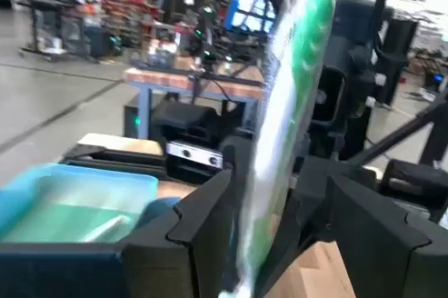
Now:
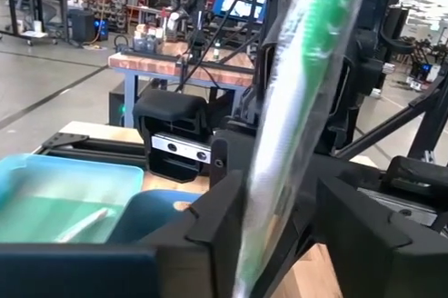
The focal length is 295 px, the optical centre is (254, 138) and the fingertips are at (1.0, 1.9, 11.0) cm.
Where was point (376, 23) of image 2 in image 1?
[369, 39]
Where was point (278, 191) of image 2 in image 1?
[277, 189]
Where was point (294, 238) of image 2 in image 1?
[296, 234]
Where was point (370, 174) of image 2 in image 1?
[367, 179]
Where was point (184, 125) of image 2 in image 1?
[198, 133]
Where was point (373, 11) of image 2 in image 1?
[367, 28]
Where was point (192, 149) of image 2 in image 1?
[204, 155]
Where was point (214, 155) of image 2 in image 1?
[224, 160]
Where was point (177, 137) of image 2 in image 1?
[191, 144]
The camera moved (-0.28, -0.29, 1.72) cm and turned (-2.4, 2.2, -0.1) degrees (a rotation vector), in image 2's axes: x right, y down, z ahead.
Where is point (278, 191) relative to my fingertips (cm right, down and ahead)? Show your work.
Same point in image 1: (277, 189)
Lens distortion: small, but the point shifts too little to triangulate reliably
Estimated depth ≈ 8.8 cm
Right of the camera = (x − centre x) × depth / focal length = (278 − 254) × 8.8 / 295 = 0.7 cm
Down from the camera = (y − centre y) × depth / focal length = (191 − 138) × 8.8 / 295 = 1.6 cm
From the fingertips = (right, down, depth) − fingertips = (0.7, 1.6, 8.8) − (1.0, 1.9, 11.0) = (-0.3, -0.3, -2.2) cm
Between the fingers? maybe
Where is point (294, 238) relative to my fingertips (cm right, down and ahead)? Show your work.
Same point in image 1: (296, 234)
Lens distortion: small
Without the rotation = (296, 234) rotated by (2.4, -2.2, 0.1) degrees = (284, 220)
Shift in y = 220 − 238 = -18 px
Pixels from centre = 220 − 138 = 82 px
Depth = (focal length × move down − pixels from centre × move ahead) / shift = (295 × (-0.29) − 82 × 1.72) / (-18) = (-85.55 − 141.04) / (-18) = -226.59 / (-18) = 12.6 cm
Right of the camera = (x − centre x) × depth / focal length = (294 − 254) × 12.6 / 295 = 1.7 cm
Down from the camera = (y − centre y) × depth / focal length = (238 − 138) × 12.6 / 295 = 4.3 cm
From the fingertips = (right, down, depth) − fingertips = (1.7, 4.3, 12.6) − (1.0, 1.9, 11.0) = (0.7, 2.4, 1.6) cm
Between the fingers? no
